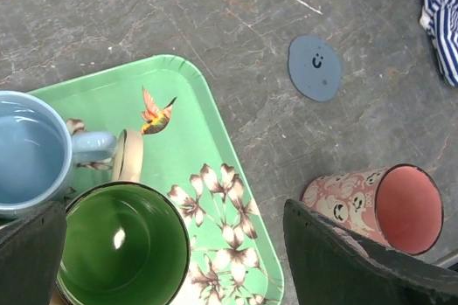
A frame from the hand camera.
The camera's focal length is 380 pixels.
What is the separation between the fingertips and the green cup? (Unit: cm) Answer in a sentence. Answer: Right now, the green cup is 22.1 cm from the gripper tips.
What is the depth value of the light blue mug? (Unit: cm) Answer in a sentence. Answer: The light blue mug sits 35.5 cm from the camera.
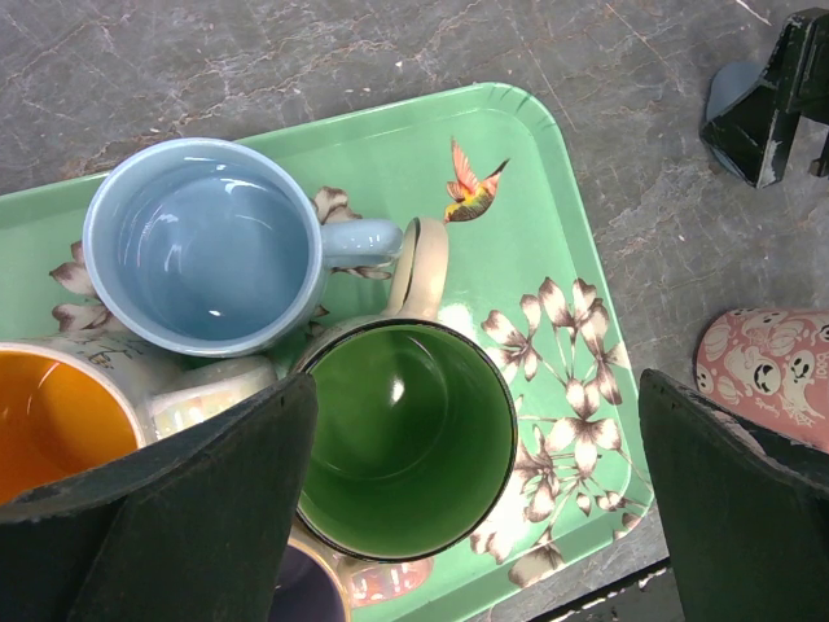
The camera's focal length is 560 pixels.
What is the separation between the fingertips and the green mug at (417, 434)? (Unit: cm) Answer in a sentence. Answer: Right now, the green mug at (417, 434) is 19.2 cm from the gripper tips.
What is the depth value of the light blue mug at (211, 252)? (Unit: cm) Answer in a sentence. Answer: The light blue mug at (211, 252) sits 30.5 cm from the camera.
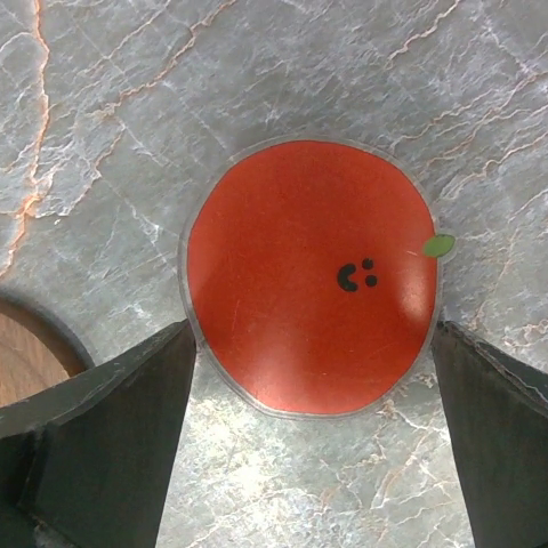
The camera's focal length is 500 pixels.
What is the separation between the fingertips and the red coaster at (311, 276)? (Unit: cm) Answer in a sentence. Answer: Right now, the red coaster is 1.7 cm from the gripper tips.
